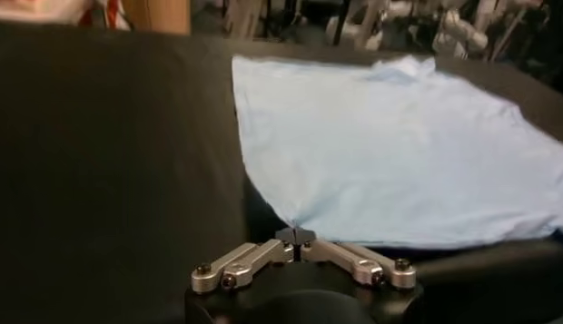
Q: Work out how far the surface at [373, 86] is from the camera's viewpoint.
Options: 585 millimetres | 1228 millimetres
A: 585 millimetres
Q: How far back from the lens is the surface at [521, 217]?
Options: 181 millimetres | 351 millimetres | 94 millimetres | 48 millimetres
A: 351 millimetres
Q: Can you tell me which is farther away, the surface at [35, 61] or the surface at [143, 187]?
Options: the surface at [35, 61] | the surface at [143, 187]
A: the surface at [35, 61]
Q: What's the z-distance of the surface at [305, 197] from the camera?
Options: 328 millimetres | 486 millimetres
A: 328 millimetres
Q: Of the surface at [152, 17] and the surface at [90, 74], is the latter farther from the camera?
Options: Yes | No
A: No
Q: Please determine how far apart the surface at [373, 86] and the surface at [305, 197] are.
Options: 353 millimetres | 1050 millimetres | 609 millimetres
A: 353 millimetres
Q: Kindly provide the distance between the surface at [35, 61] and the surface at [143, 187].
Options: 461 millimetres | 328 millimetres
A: 328 millimetres
